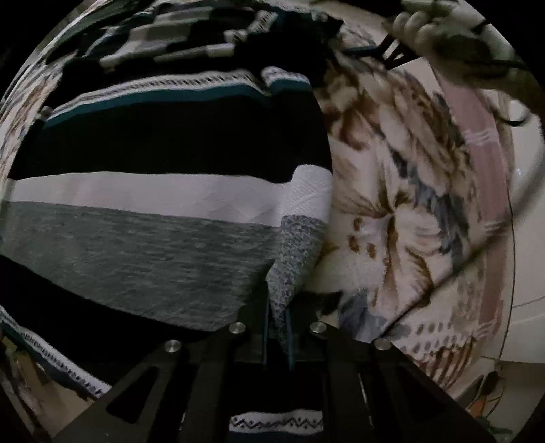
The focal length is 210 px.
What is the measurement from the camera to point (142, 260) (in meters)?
0.109

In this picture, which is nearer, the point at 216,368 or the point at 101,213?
the point at 216,368

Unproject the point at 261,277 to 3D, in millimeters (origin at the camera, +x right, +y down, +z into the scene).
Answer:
(-6, 27, 112)

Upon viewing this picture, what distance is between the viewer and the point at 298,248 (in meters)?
0.108

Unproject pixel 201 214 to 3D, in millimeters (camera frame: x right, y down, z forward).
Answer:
(-41, -7, 116)

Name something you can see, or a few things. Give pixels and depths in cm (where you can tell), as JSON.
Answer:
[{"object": "thin cable", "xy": [514, 254]}, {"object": "floral bedcover", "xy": [402, 191]}, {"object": "striped knit garment", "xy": [164, 177], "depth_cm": 11.9}]

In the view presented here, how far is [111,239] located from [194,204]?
65 millimetres

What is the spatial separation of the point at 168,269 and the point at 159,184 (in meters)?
0.054

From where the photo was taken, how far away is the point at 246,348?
70 mm

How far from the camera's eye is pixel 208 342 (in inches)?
2.70

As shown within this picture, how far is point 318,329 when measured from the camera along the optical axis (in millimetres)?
77

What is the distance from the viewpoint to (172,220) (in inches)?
4.52

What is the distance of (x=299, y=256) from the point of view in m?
0.107

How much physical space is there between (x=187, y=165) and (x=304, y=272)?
3.74 inches

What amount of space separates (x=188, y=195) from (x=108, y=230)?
0.065 metres

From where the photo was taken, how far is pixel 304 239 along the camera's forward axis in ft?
0.358

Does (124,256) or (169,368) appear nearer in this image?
(169,368)
